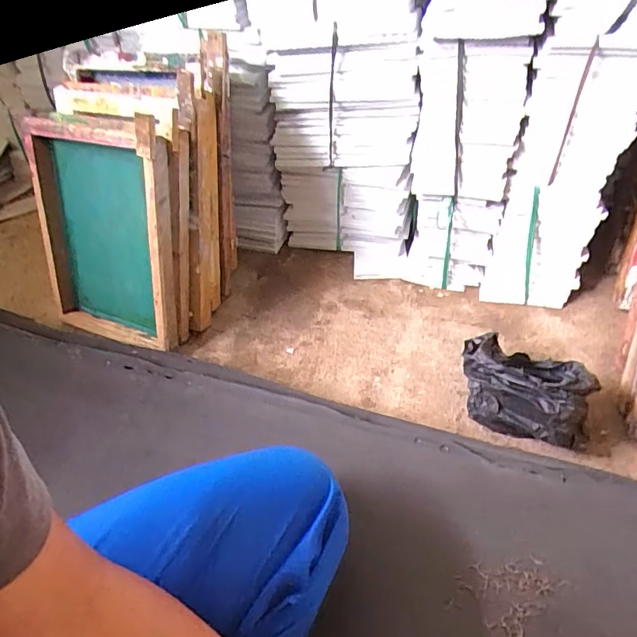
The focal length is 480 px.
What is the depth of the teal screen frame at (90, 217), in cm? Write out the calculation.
Edges: (93, 116), (105, 337)
Physical size ≈ 40.2 cm
Apparent size = √((105 - 93)² + (337 - 116)²) = 221 px
Distance = focal length × physical size / apparent size = 480 × 40.2 / 221 = 87.3 cm
